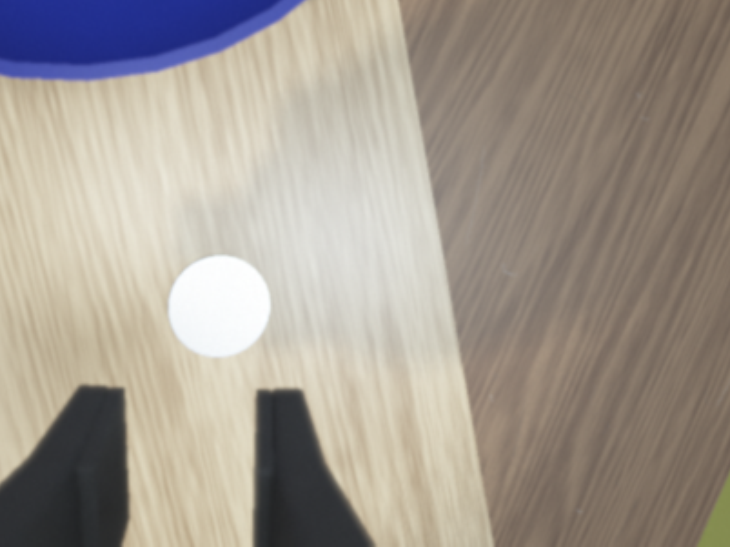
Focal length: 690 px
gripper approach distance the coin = 0.064 m
